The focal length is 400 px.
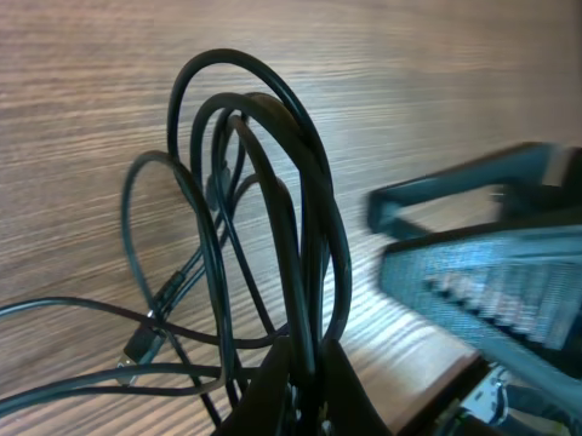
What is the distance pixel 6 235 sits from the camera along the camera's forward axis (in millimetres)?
180

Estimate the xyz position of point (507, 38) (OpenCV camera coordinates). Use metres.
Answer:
(0.242, -0.202, 0.426)

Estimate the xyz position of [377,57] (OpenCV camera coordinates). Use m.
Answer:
(0.068, -0.127, 0.306)

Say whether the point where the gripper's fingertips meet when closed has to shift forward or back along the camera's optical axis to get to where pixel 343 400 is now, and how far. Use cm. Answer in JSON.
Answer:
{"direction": "back", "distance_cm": 3.2}

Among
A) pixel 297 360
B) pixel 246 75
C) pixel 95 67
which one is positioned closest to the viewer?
pixel 297 360

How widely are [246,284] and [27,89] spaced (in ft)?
0.512

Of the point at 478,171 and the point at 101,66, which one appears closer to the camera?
the point at 478,171

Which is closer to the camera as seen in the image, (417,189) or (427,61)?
(417,189)

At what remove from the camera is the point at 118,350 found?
216 mm

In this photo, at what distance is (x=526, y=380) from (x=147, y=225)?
0.186 meters

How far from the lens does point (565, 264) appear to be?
0.328 feet

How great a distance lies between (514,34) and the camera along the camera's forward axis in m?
0.434

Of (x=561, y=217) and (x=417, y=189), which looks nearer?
(x=561, y=217)

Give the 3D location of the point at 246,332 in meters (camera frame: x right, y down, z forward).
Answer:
(-0.029, 0.077, 0.264)

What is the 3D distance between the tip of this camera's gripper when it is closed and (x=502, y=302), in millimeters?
60

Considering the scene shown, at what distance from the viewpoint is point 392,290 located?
0.116m

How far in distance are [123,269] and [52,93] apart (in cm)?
9.1

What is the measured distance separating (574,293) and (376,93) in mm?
240

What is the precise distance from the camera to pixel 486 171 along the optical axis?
151 mm

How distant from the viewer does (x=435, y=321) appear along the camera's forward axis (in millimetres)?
115

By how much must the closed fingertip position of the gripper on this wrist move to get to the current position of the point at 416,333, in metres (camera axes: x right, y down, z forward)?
(0.124, 0.083, 0.297)

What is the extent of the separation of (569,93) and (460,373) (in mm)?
433

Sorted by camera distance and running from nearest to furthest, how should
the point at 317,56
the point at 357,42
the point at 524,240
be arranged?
the point at 524,240
the point at 317,56
the point at 357,42

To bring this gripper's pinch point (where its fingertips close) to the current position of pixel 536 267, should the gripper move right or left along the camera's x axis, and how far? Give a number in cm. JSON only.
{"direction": "right", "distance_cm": 6.3}

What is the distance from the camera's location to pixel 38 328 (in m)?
0.192

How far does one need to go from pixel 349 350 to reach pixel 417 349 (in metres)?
0.104

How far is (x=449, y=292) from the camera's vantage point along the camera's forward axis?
11.2cm
